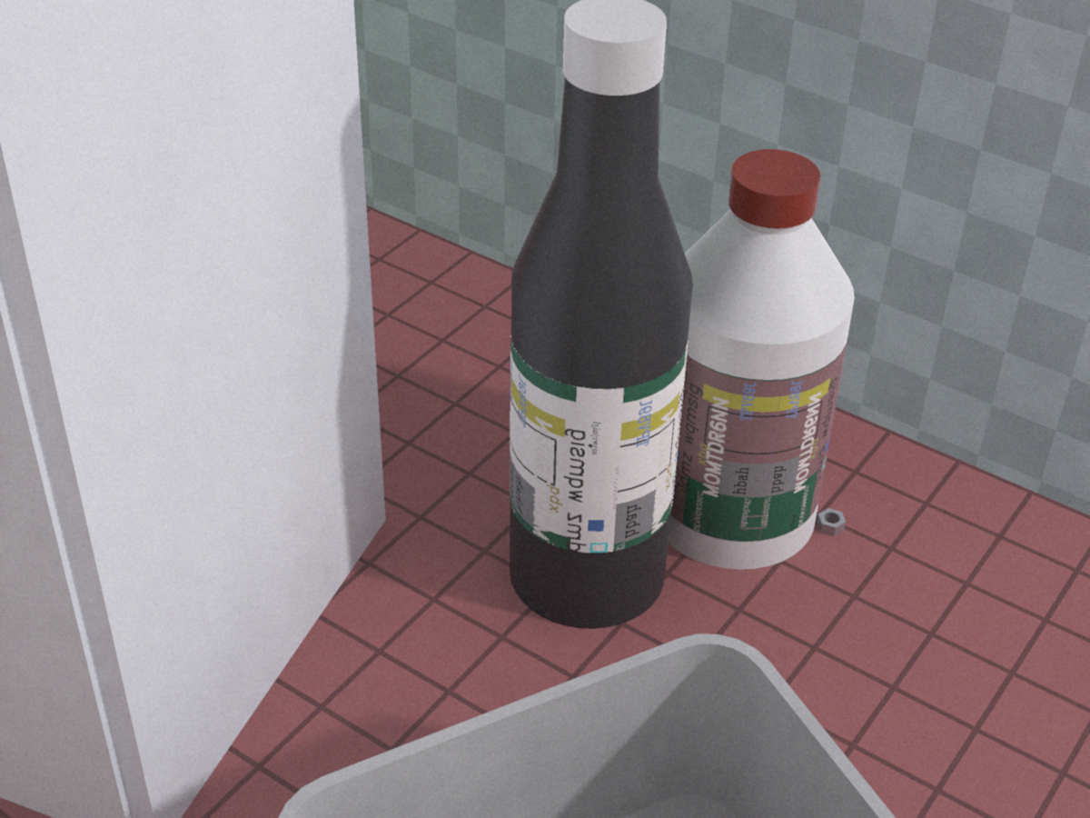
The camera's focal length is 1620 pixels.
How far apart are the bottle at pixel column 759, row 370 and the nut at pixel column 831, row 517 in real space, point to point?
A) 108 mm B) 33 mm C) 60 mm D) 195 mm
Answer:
A
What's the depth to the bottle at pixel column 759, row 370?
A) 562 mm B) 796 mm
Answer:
A
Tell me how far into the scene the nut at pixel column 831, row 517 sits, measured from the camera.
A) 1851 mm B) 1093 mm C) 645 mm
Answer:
C
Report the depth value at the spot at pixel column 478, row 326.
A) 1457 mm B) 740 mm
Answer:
B
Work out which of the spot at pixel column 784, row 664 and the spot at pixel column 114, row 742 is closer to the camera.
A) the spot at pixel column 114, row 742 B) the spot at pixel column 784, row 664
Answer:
A
